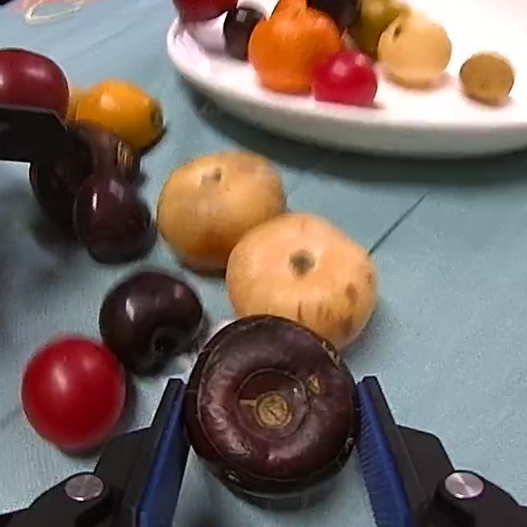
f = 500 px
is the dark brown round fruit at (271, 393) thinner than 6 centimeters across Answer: Yep.
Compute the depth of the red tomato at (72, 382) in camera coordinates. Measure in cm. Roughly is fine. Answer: 12 centimeters.
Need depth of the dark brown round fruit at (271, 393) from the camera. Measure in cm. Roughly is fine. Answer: 11 centimeters.
